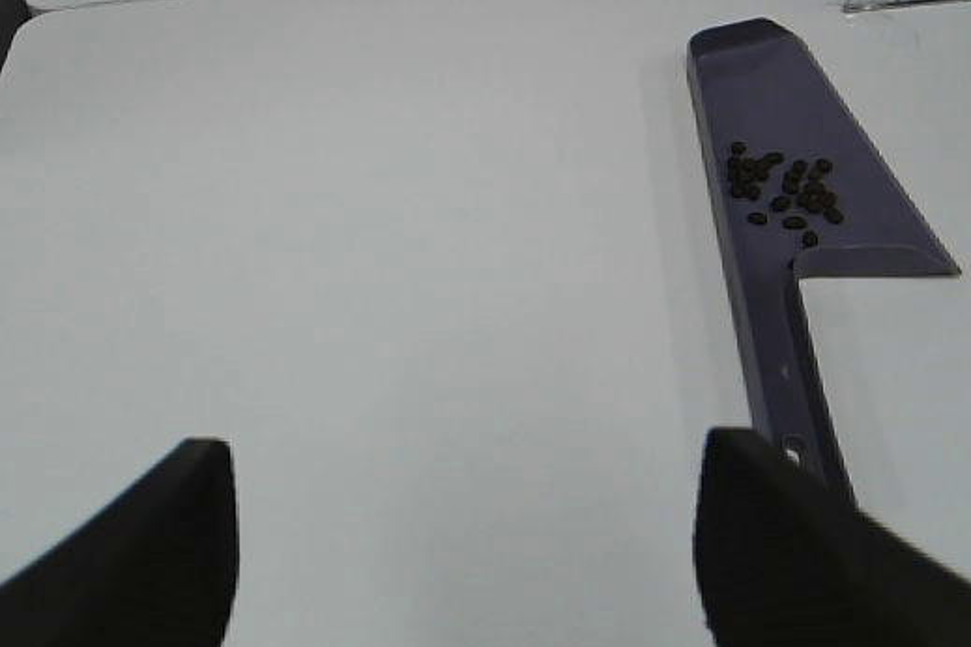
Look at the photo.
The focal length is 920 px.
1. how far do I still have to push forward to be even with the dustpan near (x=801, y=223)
about 35.1 cm
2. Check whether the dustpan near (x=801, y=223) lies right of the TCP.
yes
